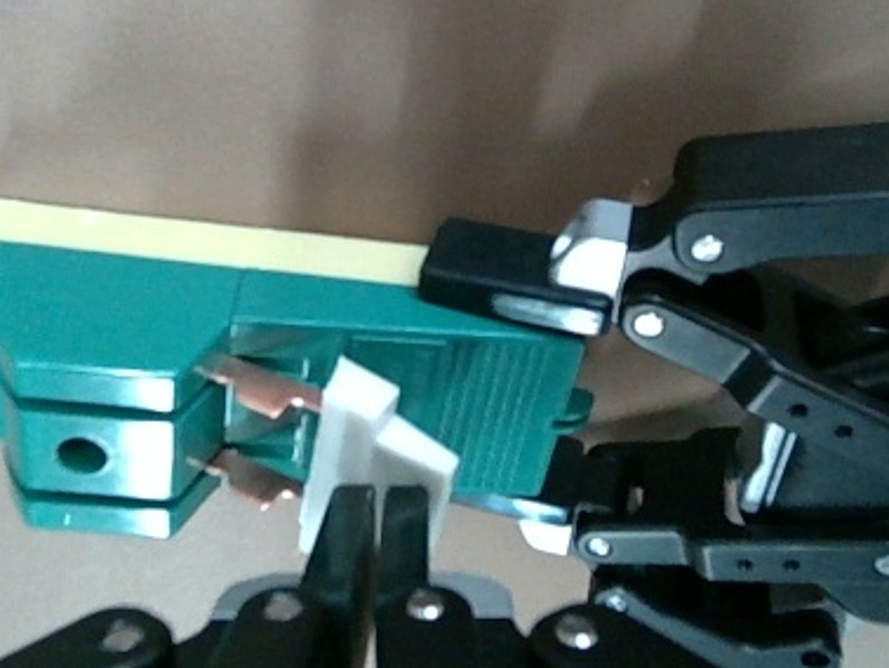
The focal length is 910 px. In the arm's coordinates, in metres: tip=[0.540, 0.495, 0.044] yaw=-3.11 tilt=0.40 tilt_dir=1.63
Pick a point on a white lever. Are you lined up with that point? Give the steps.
White lever: at (377, 436)
Spot straight below the gripper: (381, 367)
Offset right in the image ≈ 0.002 m
Offset up in the image ≈ 0.024 m (as if seen from straight overhead; perspective puts the point's pixel below the landing spot)
Image right, in the arm's axes = (cos(yaw), sin(yaw)) = (cos(-3.11), sin(-3.11)) = (-1.000, -0.032)
Image up, in the arm's axes = (-sin(yaw), cos(yaw)) = (0.032, -1.000)
Move = offset right · image right + offset up · image up = 0.002 · (-1.000, -0.032) + 0.024 · (0.032, -1.000) = (-0.001, -0.024) m
Goal = tip + move = (0.540, 0.495) + (-0.001, -0.024) = (0.539, 0.471) m
Distance to move = √((-0.001)² + (-0.024)²) = 0.024 m
Lined up (within 0.02 m)? 0.024 ≥ 0.02, so no
